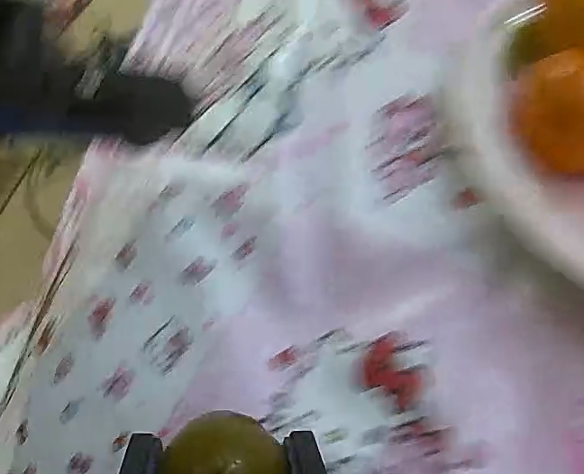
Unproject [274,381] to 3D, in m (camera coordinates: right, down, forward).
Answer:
(-0.005, 0.048, 0.181)

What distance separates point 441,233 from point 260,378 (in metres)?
0.08

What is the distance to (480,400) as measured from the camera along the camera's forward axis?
0.525 feet

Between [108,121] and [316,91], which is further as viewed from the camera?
[316,91]

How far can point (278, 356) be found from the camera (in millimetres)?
186

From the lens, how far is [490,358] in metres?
0.17

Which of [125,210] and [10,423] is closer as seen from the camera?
[10,423]

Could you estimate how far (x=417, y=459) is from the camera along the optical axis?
0.513 feet

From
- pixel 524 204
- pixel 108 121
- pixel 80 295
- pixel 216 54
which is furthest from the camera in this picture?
pixel 216 54

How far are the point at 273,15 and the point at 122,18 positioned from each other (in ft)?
4.87

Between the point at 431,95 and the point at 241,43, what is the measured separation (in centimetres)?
10.0

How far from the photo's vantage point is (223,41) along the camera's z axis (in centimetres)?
28.5

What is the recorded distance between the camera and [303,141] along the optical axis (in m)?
0.22

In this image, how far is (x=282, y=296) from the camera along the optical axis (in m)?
0.20

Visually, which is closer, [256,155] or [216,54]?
[256,155]

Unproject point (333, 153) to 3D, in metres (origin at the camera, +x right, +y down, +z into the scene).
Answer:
(0.016, -0.033, 0.215)

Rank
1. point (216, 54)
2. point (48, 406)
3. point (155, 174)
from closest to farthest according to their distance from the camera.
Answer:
1. point (48, 406)
2. point (155, 174)
3. point (216, 54)

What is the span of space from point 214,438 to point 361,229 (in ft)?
0.37

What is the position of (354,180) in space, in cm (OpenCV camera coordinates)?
(2.4, -2.1, 20.9)

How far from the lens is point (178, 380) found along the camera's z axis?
0.19 m

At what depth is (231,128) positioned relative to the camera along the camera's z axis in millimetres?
233

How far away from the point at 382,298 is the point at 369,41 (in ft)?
0.40

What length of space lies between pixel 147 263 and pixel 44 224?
103.4cm
